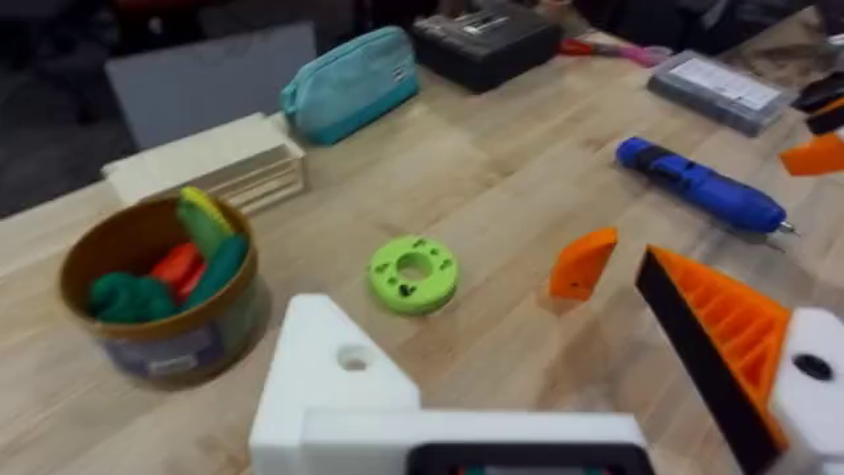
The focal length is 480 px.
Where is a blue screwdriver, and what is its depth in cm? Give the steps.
Location: (733, 202)
Edge pixels: (699, 206), (716, 172)
Size in the image = √((716 − 699)² + (206 − 172)²) = 38 px
Actual size ≈ 4.5 cm
Depth = focal length × actual size / size in the image = 480 × 4.5 / 38 = 56.8 cm
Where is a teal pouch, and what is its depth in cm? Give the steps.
Location: (344, 90)
Edge pixels: (331, 51), (372, 120)
Size in the image = √((372 − 331)² + (120 − 51)²) = 80 px
Actual size ≈ 10.6 cm
Depth = focal length × actual size / size in the image = 480 × 10.6 / 80 = 63.6 cm
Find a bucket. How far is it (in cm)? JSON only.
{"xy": [180, 348], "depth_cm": 35.4}
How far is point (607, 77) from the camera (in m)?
0.83
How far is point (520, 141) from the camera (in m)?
0.68
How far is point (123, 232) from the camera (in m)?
0.41
